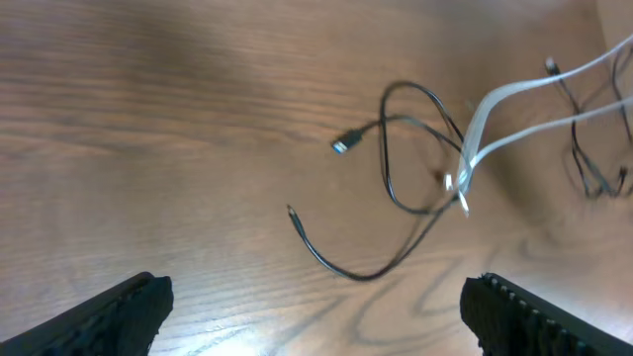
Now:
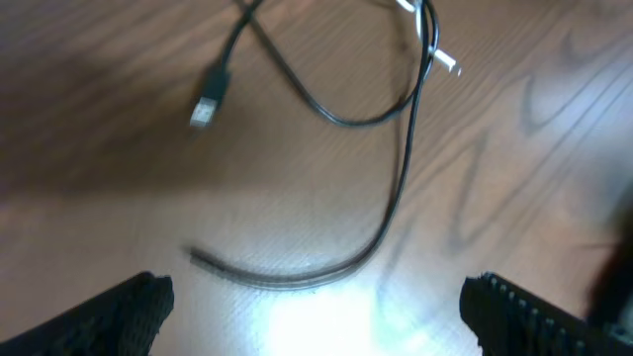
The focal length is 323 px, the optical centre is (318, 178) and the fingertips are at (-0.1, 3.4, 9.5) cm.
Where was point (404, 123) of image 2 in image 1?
[424, 222]
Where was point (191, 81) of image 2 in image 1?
[340, 132]
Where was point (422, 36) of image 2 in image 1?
[461, 184]
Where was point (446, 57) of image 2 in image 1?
[465, 204]
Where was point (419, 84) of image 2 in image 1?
[445, 208]
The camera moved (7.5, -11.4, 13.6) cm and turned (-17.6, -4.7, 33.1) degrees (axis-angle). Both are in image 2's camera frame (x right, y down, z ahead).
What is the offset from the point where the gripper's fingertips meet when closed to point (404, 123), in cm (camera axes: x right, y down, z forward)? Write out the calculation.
Match in image 1: (424, 222)
Lens distortion: small
Corrected for the turn = (424, 222) rotated by (17.6, 4.7, -33.1) degrees = (435, 49)
Disparity in y = 49 - 123 = -74 px
Pixels from centre = 49 - 178 = -129 px
Depth = (focal length * move down - pixels from centre * move ahead) / disparity = (323 * (-11.4) - (-129) * 13.6) / (-74) = (-3682.2 - (-1754.4)) / (-74) = -1927.8 / (-74) = 26.1 cm
Right of the camera = (x - centre x) * depth / focal length = (404 - 318) * 26.1 / 323 = 6.9 cm
Down from the camera = (y - centre y) * depth / focal length = (123 - 178) * 26.1 / 323 = -4.4 cm
From the fingertips = (right, down, depth) - fingertips = (6.9, -4.4, 26.1) - (-0.1, 3.4, 9.5) = (7.0, -7.8, 16.6) cm
If I closed now, would that point be between the fingertips? no
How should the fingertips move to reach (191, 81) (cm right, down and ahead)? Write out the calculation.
Match in image 1: (340, 132)
Lens distortion: small
Corrected for the turn = (340, 132) rotated by (17.6, 4.7, -33.1) degrees = (307, 15)
Disparity in x = 307 - 191 = 116 px
Pixels from centre = 307 - 318 = -11 px
Depth = (focal length * move right - pixels from centre * move ahead) / disparity = (323 * 7.5 - (-11) * 13.6) / 116 = (2422.5 - (-149.6)) / 116 = 2572.1 / 116 = 22.2 cm
Right of the camera = (x - centre x) * depth / focal length = (191 - 318) * 22.2 / 323 = -8.7 cm
Down from the camera = (y - centre y) * depth / focal length = (81 - 178) * 22.2 / 323 = -6.7 cm
From the fingertips = (right, down, depth) - fingertips = (-8.7, -6.7, 22.2) - (-0.1, 3.4, 9.5) = (-8.6, -10.1, 12.7) cm
If I closed now, would that point be between the fingertips? no
